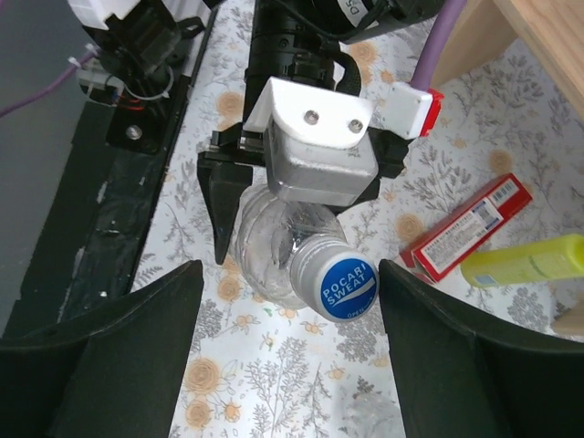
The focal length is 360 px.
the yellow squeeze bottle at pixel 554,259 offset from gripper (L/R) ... 0.252 meters right
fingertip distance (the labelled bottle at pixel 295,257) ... 0.010 meters
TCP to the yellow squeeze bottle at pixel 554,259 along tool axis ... 0.111 meters
